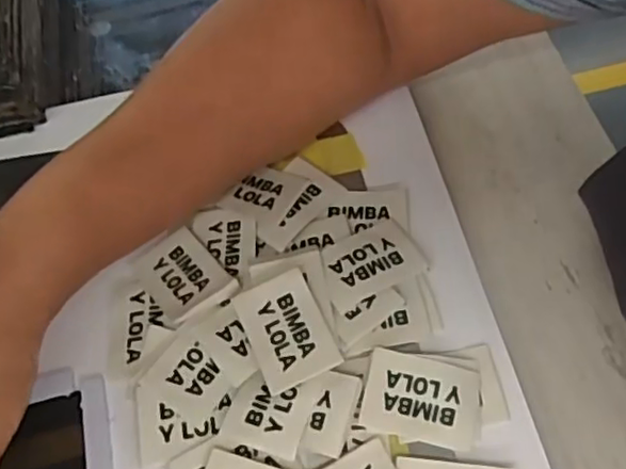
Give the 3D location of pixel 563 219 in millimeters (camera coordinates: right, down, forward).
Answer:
(135, -8, 341)

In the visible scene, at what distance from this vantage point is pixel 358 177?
342mm

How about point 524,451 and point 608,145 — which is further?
point 608,145

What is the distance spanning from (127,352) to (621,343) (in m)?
0.233

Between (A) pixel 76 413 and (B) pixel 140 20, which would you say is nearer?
(A) pixel 76 413

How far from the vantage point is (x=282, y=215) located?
32.5 centimetres

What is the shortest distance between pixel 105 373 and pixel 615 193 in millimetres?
238

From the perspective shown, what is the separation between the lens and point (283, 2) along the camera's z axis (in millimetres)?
303

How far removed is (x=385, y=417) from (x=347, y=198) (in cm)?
11.1

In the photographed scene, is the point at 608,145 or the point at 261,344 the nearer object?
the point at 261,344

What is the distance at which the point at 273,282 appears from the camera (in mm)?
305

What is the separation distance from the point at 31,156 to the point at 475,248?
248mm

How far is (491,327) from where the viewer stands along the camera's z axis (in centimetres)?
30.1

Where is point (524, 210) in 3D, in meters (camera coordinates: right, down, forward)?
(0.115, -0.013, 0.345)

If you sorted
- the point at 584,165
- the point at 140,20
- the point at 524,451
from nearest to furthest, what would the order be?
the point at 524,451, the point at 584,165, the point at 140,20

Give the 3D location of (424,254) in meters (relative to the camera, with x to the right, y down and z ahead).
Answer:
(0.055, 0.009, 0.313)

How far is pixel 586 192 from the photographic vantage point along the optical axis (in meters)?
0.286

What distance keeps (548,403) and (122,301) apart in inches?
8.06

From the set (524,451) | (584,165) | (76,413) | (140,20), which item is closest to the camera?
(524,451)

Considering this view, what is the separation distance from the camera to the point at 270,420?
0.276 metres

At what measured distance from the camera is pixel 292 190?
33.4 cm

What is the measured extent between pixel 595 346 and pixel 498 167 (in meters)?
0.110

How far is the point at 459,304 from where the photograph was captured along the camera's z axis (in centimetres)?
30.6
